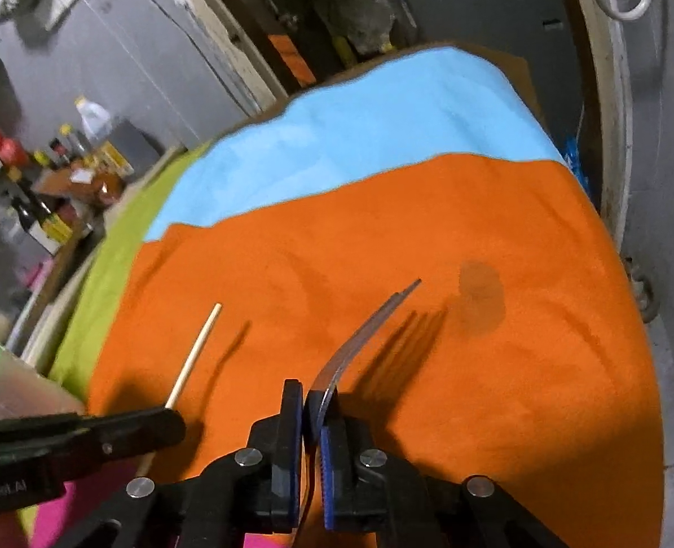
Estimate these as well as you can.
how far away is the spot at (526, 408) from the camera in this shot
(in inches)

That's 3.7 inches.

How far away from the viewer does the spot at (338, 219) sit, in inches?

Somewhere near 7.8 inches.

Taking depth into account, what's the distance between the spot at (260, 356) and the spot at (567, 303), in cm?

Around 13.8 centimetres, point to point.

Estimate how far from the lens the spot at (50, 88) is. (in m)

It's 0.557 metres away.

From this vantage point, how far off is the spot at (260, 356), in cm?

I'd say 16.2 centimetres.

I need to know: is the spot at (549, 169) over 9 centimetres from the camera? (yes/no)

yes

